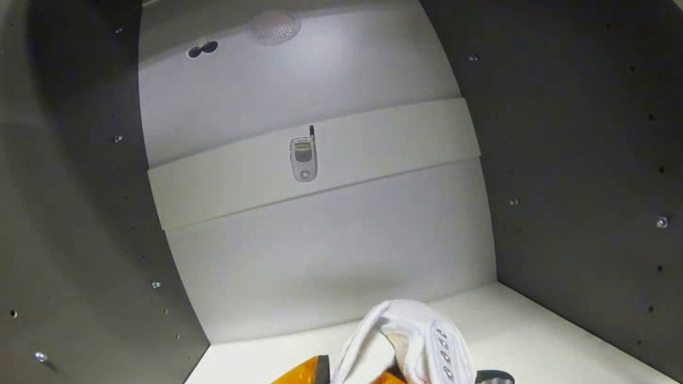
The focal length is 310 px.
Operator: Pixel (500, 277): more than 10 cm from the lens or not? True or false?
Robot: True
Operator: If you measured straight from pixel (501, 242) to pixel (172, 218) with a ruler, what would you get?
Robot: About 34.5 cm
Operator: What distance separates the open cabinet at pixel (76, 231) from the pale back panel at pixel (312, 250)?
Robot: About 21.8 cm
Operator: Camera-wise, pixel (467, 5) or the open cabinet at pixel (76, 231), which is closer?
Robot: The open cabinet at pixel (76, 231)
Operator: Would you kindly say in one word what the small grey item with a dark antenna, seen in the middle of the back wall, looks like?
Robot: Phone
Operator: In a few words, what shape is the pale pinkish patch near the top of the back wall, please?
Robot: A rounded oval
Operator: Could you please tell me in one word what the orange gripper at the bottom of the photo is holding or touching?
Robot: Shoe
